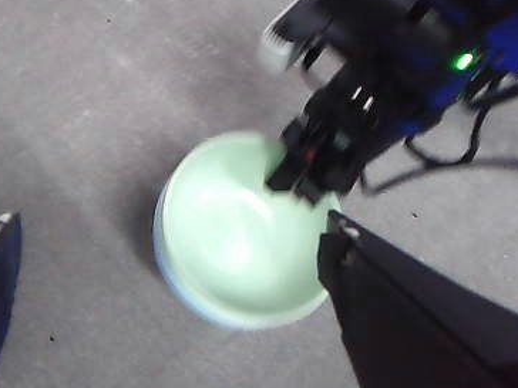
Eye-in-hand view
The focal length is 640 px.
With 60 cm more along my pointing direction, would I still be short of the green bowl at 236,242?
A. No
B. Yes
A.
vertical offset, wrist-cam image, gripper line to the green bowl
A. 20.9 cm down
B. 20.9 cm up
A.
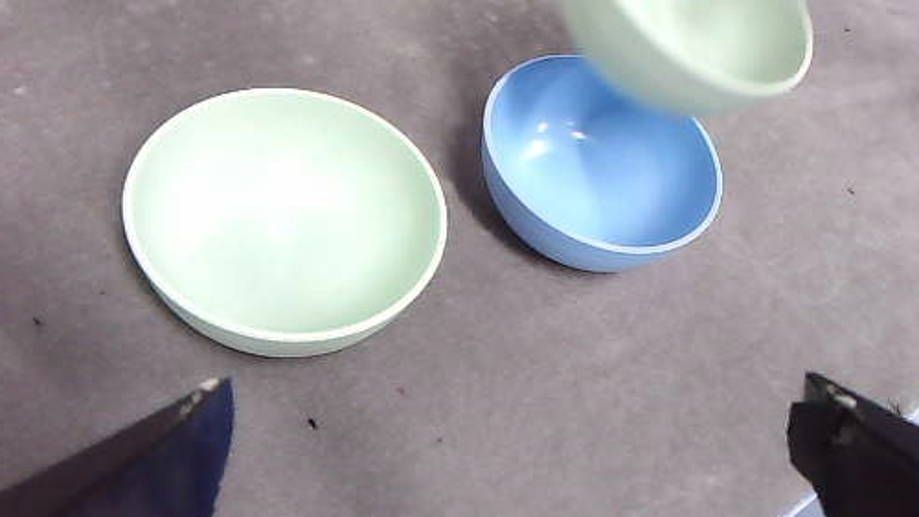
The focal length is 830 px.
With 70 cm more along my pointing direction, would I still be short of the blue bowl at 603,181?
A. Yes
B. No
B.
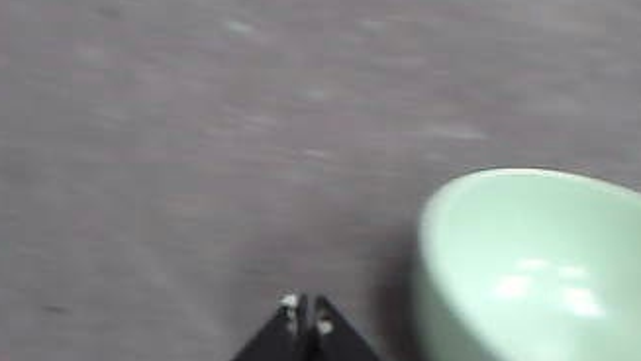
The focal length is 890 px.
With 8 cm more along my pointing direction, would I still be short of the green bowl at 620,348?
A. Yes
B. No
A.
